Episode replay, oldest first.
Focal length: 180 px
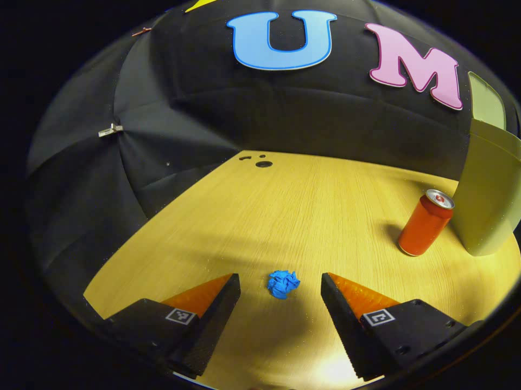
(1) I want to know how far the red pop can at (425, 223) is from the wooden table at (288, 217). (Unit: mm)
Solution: 233 mm
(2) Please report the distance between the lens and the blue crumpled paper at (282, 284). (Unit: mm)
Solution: 169 mm
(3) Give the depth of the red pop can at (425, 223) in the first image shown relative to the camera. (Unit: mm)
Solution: 157 mm
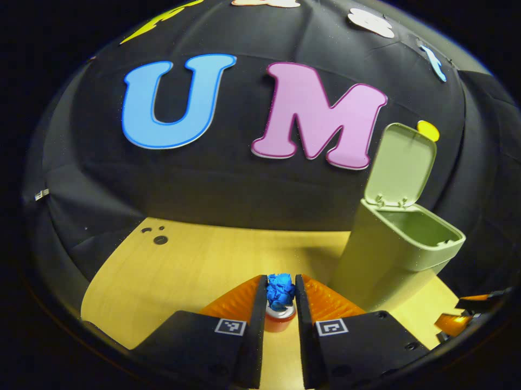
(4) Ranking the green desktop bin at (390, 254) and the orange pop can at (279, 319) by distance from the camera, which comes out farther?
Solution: The orange pop can
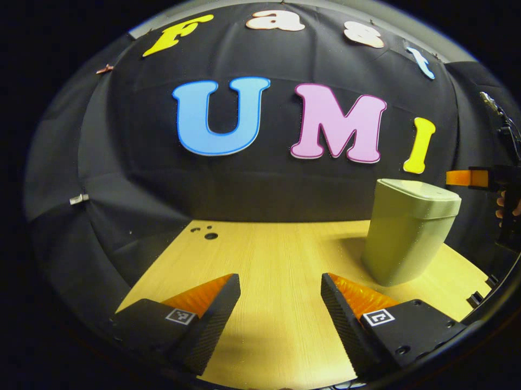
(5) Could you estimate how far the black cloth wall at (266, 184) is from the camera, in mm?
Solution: 635 mm
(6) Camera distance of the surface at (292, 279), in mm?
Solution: 406 mm
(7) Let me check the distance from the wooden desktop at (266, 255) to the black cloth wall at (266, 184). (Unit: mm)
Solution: 284 mm
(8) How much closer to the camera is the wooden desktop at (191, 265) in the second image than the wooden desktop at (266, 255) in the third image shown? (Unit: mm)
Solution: 90 mm
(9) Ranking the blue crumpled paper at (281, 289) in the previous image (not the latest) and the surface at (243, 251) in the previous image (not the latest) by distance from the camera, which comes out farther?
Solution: The surface at (243, 251) in the previous image (not the latest)
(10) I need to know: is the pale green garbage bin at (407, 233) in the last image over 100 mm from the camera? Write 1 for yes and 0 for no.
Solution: 1
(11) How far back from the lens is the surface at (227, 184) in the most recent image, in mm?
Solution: 641 mm
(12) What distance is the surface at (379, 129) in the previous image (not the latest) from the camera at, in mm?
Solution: 385 mm
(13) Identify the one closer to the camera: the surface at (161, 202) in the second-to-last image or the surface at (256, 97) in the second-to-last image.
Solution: The surface at (256, 97) in the second-to-last image
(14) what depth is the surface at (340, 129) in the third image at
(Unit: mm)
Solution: 514 mm
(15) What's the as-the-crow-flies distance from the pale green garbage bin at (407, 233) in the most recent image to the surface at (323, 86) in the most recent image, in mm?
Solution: 563 mm
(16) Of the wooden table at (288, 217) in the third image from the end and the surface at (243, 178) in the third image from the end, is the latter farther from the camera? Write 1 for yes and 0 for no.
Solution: 1
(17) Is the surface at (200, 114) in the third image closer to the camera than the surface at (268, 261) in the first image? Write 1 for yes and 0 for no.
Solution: 0
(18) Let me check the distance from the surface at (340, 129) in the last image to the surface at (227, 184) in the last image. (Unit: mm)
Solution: 466 mm
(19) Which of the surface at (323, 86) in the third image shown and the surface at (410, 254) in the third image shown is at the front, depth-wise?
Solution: The surface at (410, 254) in the third image shown
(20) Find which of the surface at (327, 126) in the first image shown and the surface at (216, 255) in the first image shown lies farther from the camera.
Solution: The surface at (327, 126) in the first image shown
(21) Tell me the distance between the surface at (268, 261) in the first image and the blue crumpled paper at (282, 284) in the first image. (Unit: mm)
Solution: 55 mm
